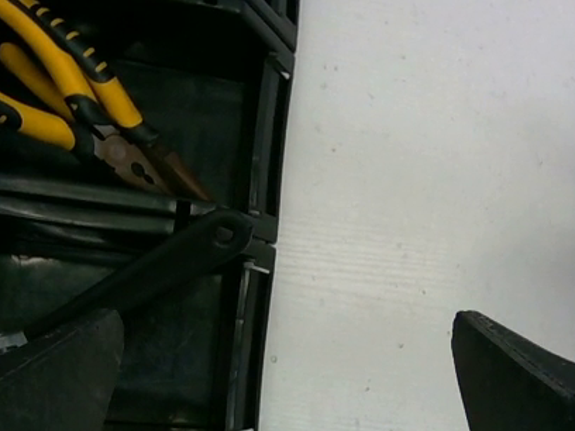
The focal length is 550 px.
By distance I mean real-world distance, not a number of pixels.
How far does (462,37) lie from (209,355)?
0.291 m

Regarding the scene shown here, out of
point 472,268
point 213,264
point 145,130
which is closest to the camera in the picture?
point 213,264

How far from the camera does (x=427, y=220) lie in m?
0.378

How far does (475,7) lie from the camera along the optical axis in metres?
0.420

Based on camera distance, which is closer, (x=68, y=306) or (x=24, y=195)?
(x=24, y=195)

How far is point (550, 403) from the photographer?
3.40 inches

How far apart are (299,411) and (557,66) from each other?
32.4 centimetres

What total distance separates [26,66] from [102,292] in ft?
0.444

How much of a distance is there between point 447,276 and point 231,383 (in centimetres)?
17.1

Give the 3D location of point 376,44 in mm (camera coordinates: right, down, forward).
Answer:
(63, -120, 396)

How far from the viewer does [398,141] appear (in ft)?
1.261

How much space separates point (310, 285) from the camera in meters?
0.351

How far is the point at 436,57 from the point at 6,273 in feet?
1.044

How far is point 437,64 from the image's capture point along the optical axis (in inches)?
15.87

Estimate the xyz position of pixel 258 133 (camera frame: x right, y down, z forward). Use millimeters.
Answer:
(-16, -46, 317)

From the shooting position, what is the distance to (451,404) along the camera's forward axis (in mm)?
355

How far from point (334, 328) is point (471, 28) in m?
0.246

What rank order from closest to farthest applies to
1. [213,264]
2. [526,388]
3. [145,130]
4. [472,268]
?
[526,388] < [213,264] < [145,130] < [472,268]

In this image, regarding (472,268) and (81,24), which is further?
(472,268)

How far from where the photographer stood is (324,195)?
36.5 centimetres

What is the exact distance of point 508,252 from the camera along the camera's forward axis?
15.19 inches

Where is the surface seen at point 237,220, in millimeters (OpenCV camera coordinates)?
(-25, 3, 274)
